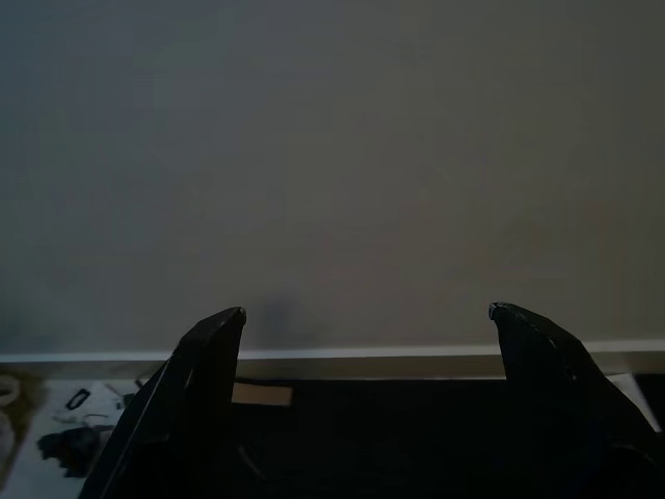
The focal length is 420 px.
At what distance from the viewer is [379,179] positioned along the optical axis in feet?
1.594

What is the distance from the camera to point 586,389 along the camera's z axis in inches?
2.95

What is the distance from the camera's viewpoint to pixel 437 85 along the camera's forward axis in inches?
15.86

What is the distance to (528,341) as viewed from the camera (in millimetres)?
93

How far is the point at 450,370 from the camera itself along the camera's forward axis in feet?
2.603

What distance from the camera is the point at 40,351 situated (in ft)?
2.912

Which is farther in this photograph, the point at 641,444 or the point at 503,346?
the point at 503,346

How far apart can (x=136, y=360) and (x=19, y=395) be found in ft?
1.035

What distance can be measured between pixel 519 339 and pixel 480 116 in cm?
37.3

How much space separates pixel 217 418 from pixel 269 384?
81.6 centimetres

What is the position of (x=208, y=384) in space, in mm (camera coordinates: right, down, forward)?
(-25, 28, 86)

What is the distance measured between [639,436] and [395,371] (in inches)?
30.83

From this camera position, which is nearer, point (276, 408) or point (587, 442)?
point (587, 442)

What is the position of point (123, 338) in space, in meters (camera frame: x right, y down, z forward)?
(-0.410, 0.182, 0.823)

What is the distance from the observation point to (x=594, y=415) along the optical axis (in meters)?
0.070

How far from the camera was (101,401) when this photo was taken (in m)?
0.878

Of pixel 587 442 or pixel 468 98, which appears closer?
pixel 587 442

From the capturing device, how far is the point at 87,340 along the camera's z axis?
2.745 feet

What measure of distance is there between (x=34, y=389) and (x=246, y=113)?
2.928 feet

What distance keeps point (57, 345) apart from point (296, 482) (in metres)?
0.560

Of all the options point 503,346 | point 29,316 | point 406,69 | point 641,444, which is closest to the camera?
point 641,444

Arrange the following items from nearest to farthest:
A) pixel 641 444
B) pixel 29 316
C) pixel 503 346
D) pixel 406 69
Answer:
pixel 641 444
pixel 503 346
pixel 406 69
pixel 29 316

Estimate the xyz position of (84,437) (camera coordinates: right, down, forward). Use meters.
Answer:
(-0.489, 0.379, 0.829)
